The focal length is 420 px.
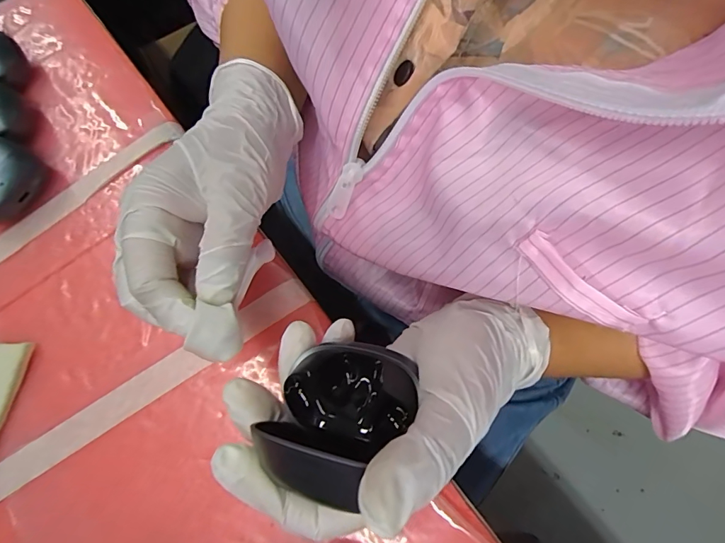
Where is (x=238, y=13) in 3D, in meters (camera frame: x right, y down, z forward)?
(-0.077, -0.163, 0.267)

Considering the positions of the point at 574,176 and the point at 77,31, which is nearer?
the point at 574,176

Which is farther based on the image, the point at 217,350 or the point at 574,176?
the point at 217,350

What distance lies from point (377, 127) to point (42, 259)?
245mm

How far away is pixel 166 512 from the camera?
22.9 centimetres

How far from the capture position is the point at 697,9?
12.0 centimetres

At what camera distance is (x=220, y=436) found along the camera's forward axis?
0.778ft

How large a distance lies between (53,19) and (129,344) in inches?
11.99

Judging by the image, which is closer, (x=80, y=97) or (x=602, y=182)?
(x=602, y=182)

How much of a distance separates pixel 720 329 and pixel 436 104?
0.120 metres

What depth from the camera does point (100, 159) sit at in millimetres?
306

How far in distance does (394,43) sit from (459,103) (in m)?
0.042

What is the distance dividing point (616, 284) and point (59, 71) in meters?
0.410

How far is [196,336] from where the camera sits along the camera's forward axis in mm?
173

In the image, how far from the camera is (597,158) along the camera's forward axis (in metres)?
0.134

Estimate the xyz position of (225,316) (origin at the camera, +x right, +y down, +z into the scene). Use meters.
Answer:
(-0.058, 0.019, 0.179)

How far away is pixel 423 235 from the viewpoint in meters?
0.183

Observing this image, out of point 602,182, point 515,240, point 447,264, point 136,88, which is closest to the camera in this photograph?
point 602,182

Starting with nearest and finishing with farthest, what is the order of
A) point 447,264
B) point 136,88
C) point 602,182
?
1. point 602,182
2. point 447,264
3. point 136,88

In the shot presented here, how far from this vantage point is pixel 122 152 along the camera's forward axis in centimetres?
30.7

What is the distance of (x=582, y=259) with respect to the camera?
14.2cm

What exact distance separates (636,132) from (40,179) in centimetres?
34.3

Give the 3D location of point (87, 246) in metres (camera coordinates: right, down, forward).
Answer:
(-0.182, -0.017, 0.283)
